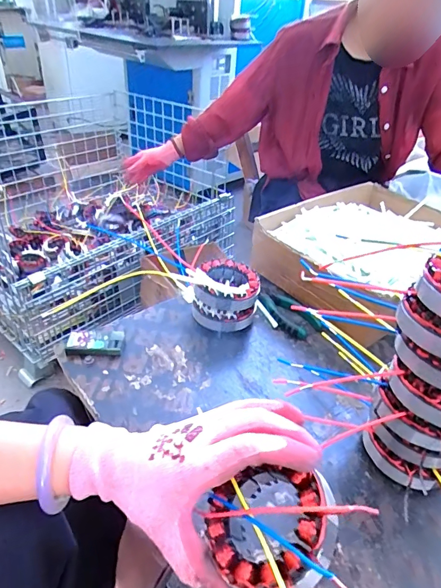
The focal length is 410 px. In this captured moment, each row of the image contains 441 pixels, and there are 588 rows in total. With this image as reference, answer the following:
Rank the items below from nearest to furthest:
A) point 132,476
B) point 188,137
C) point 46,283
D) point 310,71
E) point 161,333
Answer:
1. point 132,476
2. point 161,333
3. point 310,71
4. point 46,283
5. point 188,137

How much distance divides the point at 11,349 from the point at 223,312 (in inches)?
39.48

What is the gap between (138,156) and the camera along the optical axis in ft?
3.708

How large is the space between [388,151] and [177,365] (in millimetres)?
796

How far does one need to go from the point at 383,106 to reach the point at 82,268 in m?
0.831

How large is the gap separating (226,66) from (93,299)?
1.268 meters

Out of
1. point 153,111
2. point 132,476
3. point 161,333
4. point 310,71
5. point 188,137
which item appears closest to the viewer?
point 132,476

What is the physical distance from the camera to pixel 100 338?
0.503 metres

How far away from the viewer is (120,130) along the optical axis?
63.19 inches

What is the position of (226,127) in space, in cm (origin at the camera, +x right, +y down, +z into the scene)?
(1.6, -44.5, 108.2)

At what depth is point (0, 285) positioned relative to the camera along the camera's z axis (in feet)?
3.738

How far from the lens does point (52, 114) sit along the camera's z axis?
58.85 inches

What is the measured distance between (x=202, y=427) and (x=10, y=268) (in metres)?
1.040

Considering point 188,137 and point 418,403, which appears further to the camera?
point 188,137

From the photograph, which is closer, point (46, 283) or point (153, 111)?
point (46, 283)

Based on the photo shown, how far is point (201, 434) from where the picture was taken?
27.9 cm

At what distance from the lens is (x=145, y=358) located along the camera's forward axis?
0.497 meters

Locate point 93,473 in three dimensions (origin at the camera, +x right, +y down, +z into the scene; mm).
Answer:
(-90, 127, 287)

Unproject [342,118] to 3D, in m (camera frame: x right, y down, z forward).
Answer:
(0.284, -0.408, 0.942)

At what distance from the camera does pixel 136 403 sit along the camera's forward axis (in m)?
0.448

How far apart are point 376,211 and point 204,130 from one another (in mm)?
557

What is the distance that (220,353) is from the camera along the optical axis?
519 mm
